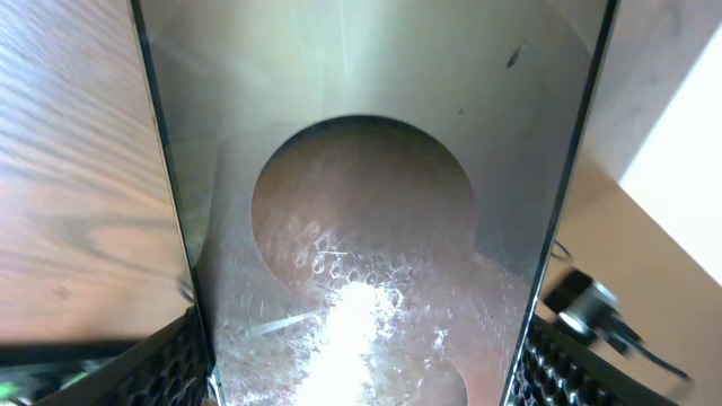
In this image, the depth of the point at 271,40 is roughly 6.7 centimetres.
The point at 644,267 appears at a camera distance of 82.6 centimetres.
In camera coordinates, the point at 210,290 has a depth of 8.7 centimetres.
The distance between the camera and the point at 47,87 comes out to 16.1 centimetres.
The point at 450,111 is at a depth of 7.0 centimetres.
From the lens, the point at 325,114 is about 7.2 centimetres away.
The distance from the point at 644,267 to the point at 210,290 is 101.0 centimetres.
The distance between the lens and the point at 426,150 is 7.4 centimetres.
